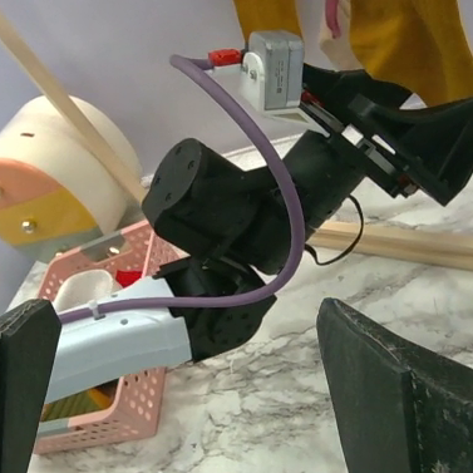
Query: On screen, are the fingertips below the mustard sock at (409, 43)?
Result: Yes.
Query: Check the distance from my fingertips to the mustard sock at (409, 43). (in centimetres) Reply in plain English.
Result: I estimate 30.2 cm.
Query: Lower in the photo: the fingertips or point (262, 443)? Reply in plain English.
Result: In the photo, point (262, 443) appears lower than the fingertips.
